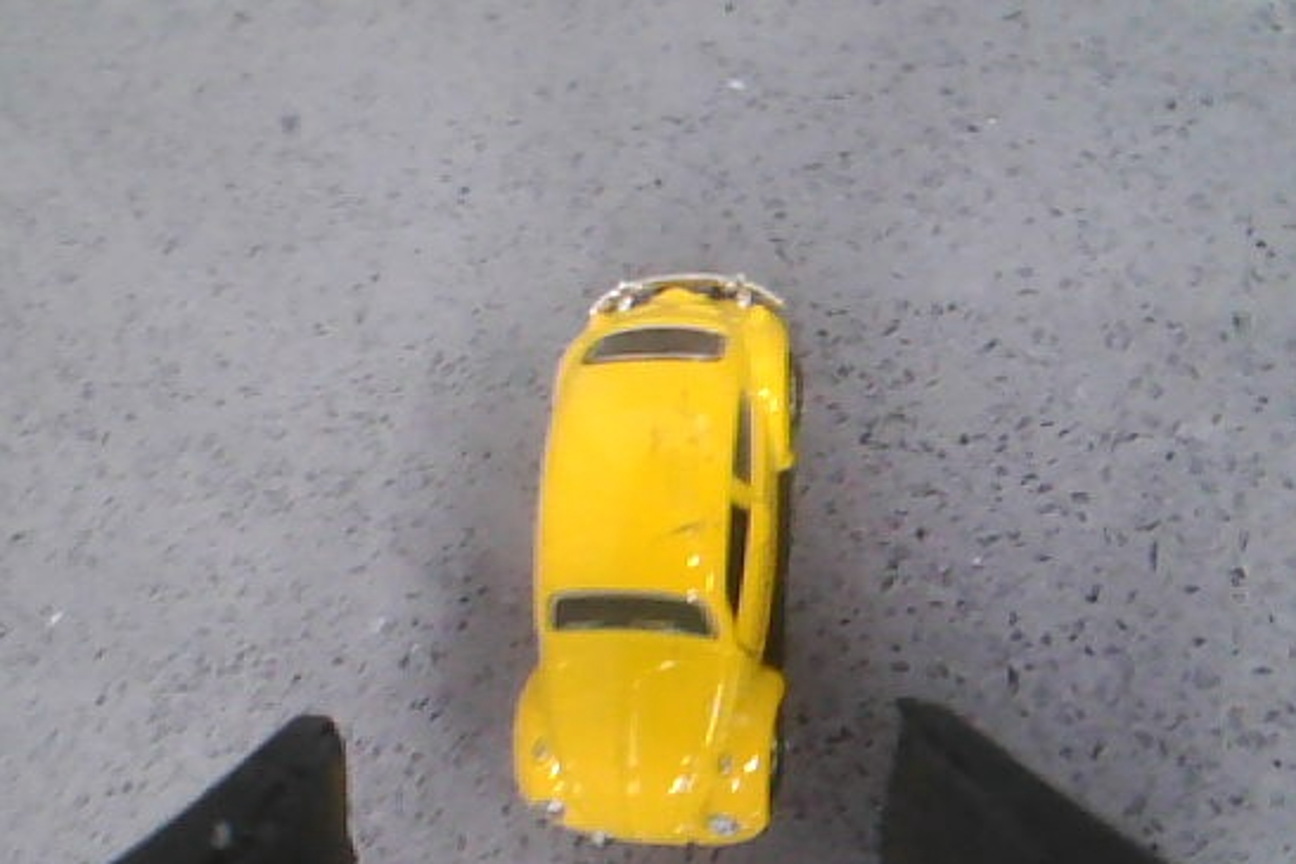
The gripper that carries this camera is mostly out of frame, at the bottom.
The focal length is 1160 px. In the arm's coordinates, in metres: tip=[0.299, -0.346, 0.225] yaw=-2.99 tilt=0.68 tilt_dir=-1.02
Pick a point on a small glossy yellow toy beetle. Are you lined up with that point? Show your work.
Small glossy yellow toy beetle: pixel (655, 690)
Going straight down, the gripper lands at: (745, 846)
Offset right in the image ≈ -0.013 m
Offset up in the image ≈ 0.025 m
Image right, in the arm's axes = (cos(yaw), sin(yaw)) = (cos(-2.99), sin(-2.99)) = (-0.989, -0.151)
Image up, in the arm's axes = (-sin(yaw), cos(yaw)) = (0.151, -0.989)
Move = offset right · image right + offset up · image up = -0.013 · (-0.989, -0.151) + 0.025 · (0.151, -0.989) = (0.017, -0.023) m
New position = tip + move = (0.299, -0.346) + (0.017, -0.023) = (0.316, -0.369) m
Length of the move = √(0.017² + (-0.023)²) = 0.029 m
Lined up (within 0.02 m)? 0.029 ≥ 0.02, so no
